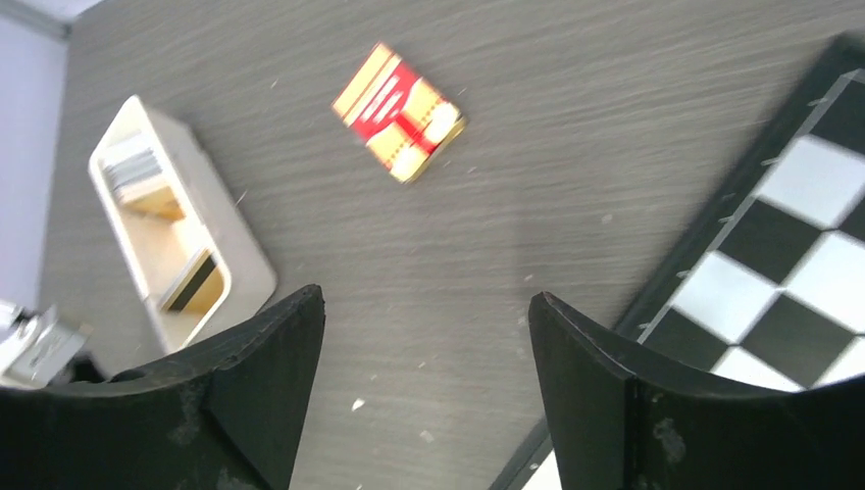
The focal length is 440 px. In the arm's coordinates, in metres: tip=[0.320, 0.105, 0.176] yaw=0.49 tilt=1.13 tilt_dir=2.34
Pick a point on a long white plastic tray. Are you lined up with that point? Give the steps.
Long white plastic tray: at (237, 250)
Going straight down, the gripper lands at: (554, 309)
Offset right in the picture ~ -0.263 m
Offset up in the picture ~ 0.052 m
Picture right, in the arm's axes = (cos(yaw), sin(yaw)) = (cos(0.49), sin(0.49)) = (0.882, 0.471)
Picture up, in the arm's axes = (-sin(yaw), cos(yaw)) = (-0.471, 0.882)
Move = offset right * picture right + offset up * picture up = -0.263 * (0.882, 0.471) + 0.052 * (-0.471, 0.882) = (-0.256, -0.078) m
Target = tip + move = (0.320, 0.105) + (-0.256, -0.078) = (0.064, 0.027) m
Distance to move = sqrt((-0.256)**2 + (-0.078)**2) = 0.268 m
Lined up (within 0.02 m)? 0.268 >= 0.02, so no
